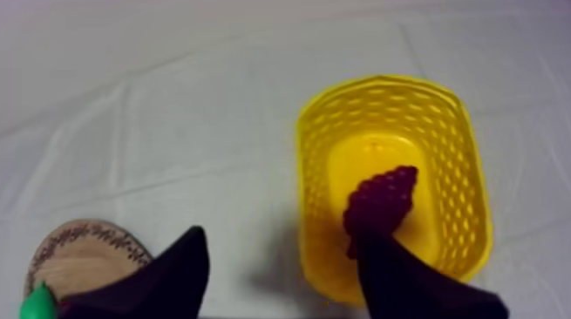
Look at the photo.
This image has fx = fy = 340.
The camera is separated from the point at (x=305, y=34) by 49.2 cm.
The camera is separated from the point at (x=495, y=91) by 41.7 cm.
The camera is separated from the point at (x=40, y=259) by 42.5 cm.
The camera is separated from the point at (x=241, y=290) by 38.1 cm.
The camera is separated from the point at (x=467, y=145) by 31.1 cm.
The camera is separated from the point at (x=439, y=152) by 37.1 cm.
